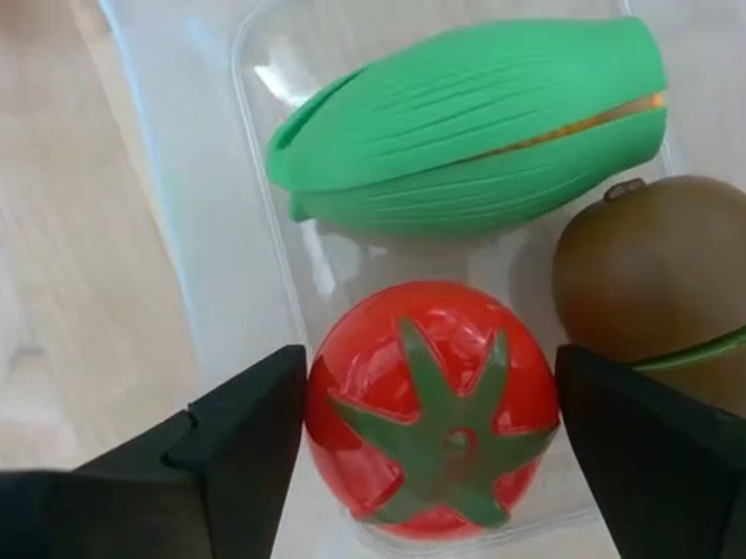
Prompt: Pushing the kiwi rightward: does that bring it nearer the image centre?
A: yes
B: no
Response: B

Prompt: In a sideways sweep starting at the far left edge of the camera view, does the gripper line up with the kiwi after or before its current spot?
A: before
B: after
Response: B

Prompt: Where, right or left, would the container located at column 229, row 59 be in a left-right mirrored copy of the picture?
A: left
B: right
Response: B

